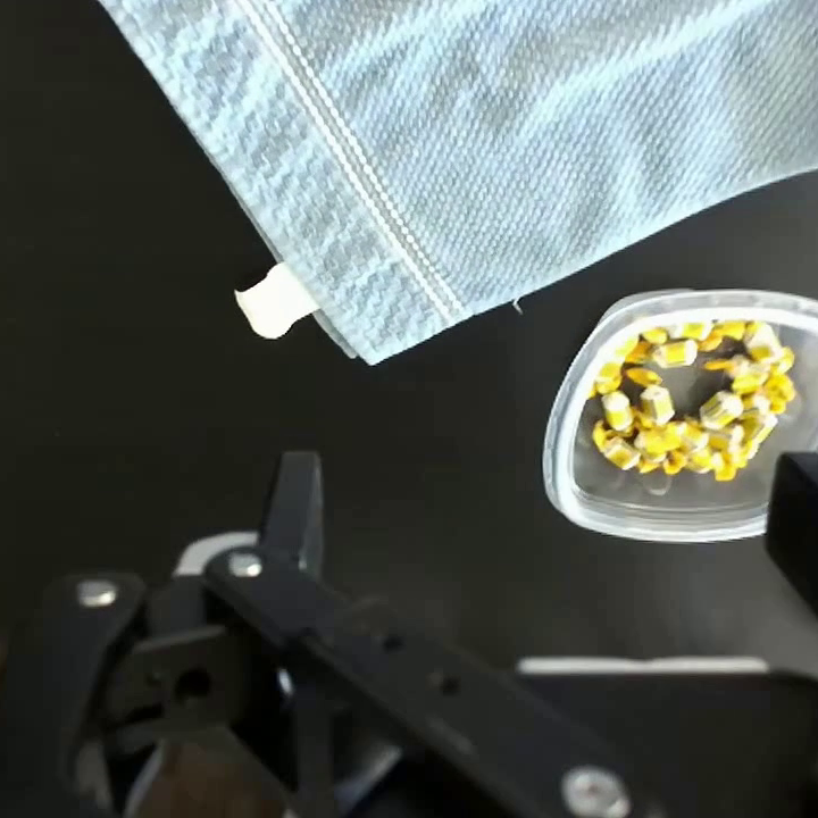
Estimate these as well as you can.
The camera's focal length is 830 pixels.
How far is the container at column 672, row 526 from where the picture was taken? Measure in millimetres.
566 millimetres
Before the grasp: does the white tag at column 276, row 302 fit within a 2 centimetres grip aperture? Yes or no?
No
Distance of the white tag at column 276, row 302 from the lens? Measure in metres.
0.474 metres
